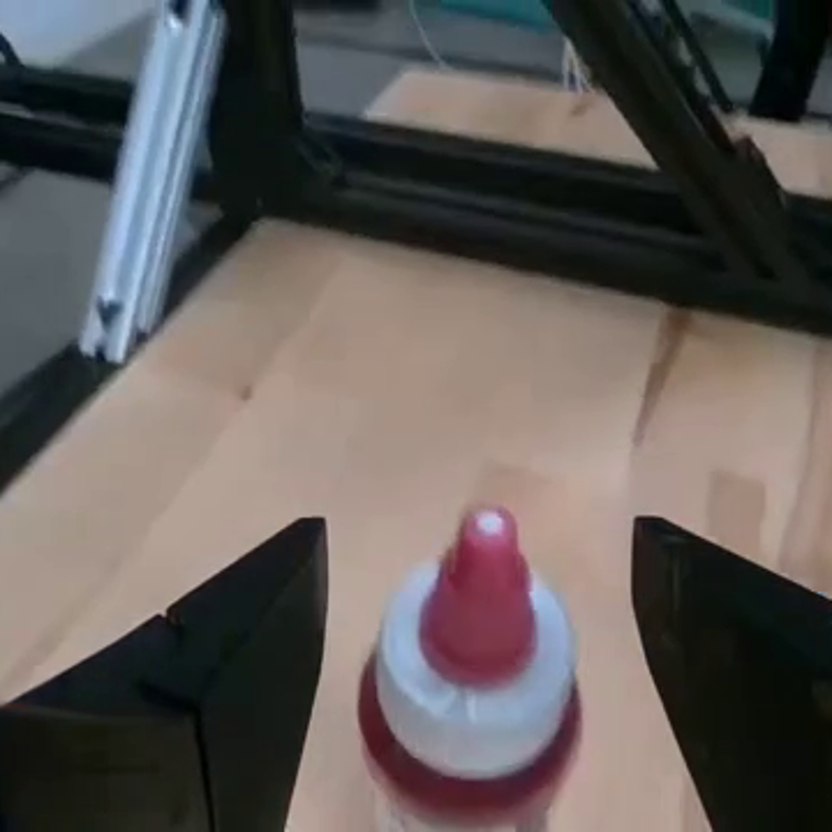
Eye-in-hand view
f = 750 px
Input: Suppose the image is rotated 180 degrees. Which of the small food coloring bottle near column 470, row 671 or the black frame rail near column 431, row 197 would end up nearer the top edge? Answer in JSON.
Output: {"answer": "the small food coloring bottle"}
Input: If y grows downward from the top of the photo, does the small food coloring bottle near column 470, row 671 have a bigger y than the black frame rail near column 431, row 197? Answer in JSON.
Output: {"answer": "yes"}
